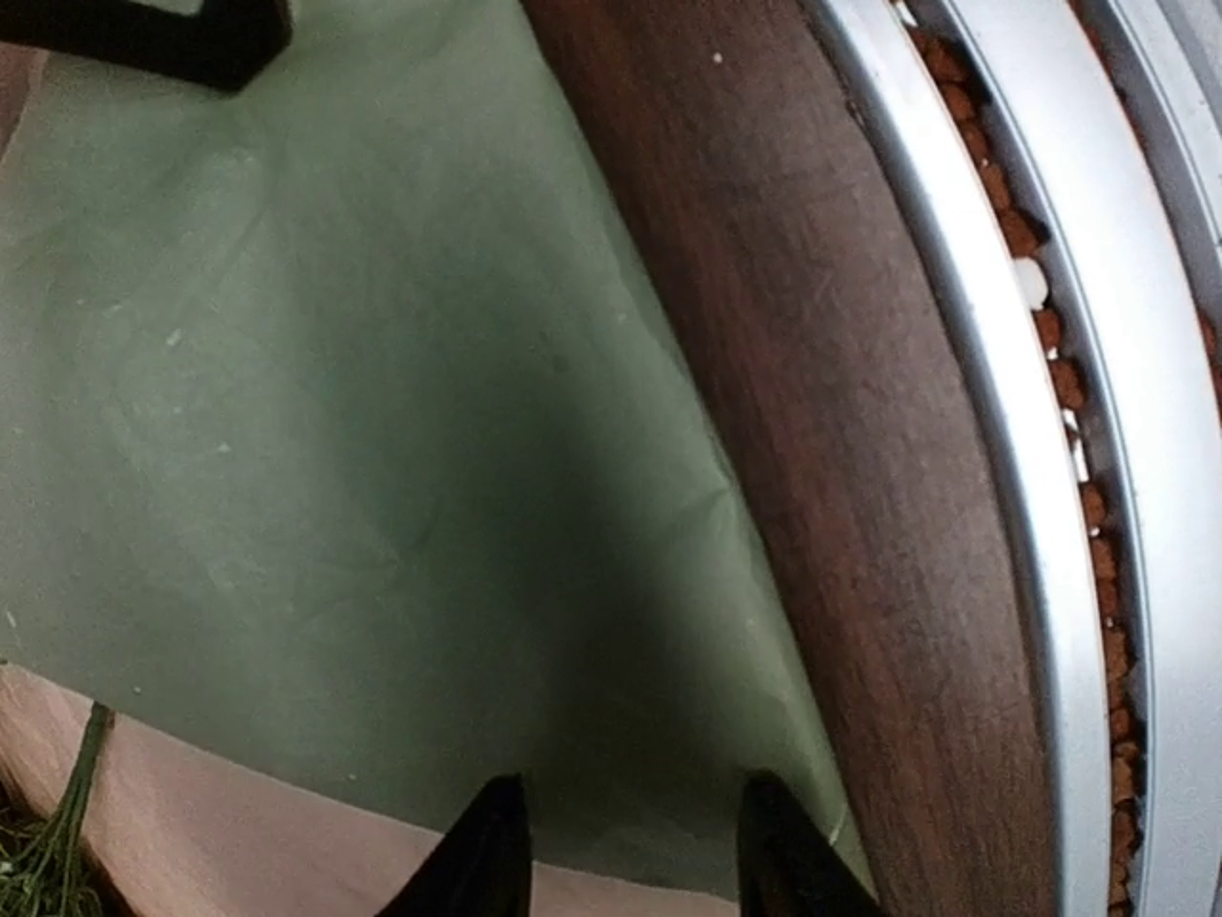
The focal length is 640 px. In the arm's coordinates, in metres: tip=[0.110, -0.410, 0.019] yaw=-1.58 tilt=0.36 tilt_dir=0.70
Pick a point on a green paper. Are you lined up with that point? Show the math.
Green paper: at (371, 505)
Going straight down, the gripper lands at: (643, 788)
Gap right in the image ≈ -0.044 m
Gap up in the image ≈ 0.047 m
Image right, in the arm's axes = (cos(yaw), sin(yaw)) = (cos(-1.58), sin(-1.58)) = (-0.009, -1.000)
Image up, in the arm's axes = (-sin(yaw), cos(yaw)) = (1.000, -0.009)
Move = gap right × image right + gap up × image up = -0.044 × (-0.009, -1.000) + 0.047 × (1.000, -0.009) = (0.047, 0.044) m
New position = tip + move = (0.110, -0.410) + (0.047, 0.044) = (0.157, -0.366) m
Length of the move = √(0.047² + 0.044²) = 0.064 m
Lined up (within 0.02 m)? 0.064 ≥ 0.02, so no
